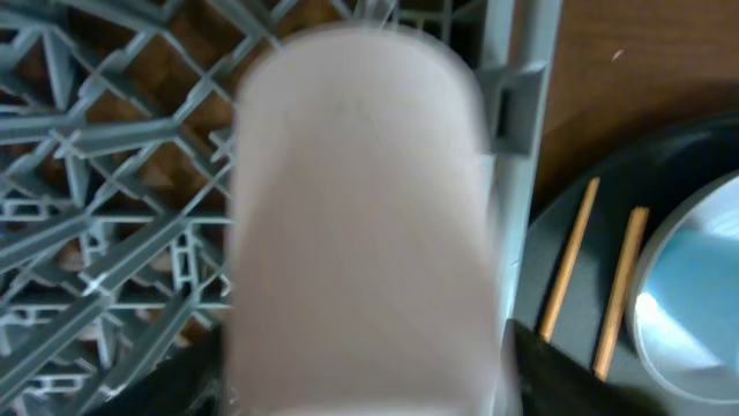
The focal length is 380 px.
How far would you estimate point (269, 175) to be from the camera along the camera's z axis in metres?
0.098

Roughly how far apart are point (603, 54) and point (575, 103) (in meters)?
0.032

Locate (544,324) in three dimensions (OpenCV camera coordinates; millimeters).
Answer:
(125, 83, 268)

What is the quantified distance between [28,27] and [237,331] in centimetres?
20.7

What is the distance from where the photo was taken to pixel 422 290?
8.7cm

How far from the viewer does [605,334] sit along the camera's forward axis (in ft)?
0.907

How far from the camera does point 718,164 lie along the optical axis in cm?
24.9

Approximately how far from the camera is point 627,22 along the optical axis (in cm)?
22.4

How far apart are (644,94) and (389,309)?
24.8cm

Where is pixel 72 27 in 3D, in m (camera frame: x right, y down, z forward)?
(-0.155, -0.095, 0.193)

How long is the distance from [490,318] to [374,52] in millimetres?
77

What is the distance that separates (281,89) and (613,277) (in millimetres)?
270

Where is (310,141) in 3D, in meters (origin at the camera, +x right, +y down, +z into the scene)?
(-0.016, -0.017, 0.097)

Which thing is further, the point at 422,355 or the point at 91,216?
the point at 91,216

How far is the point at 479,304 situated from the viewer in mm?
90

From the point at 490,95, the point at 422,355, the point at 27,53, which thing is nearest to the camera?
the point at 422,355

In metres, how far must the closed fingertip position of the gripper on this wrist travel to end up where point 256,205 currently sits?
0.045

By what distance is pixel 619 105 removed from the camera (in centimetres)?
23.7

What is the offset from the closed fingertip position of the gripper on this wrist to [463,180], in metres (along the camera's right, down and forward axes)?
(0.026, -0.041, 0.005)

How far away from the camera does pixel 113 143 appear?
15.0 centimetres

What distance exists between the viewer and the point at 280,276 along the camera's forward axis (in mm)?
88

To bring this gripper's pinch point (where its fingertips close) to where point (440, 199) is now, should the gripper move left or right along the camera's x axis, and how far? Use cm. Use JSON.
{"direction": "right", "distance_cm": 1.9}

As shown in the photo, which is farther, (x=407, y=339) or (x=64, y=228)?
(x=64, y=228)

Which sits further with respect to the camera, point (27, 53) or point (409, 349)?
point (27, 53)

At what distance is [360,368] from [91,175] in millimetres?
212

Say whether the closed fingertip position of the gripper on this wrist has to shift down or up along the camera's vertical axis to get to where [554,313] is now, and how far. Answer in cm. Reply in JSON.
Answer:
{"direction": "down", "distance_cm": 4.1}

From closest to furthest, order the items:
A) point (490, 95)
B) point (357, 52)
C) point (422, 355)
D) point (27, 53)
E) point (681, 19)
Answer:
point (422, 355)
point (357, 52)
point (490, 95)
point (27, 53)
point (681, 19)
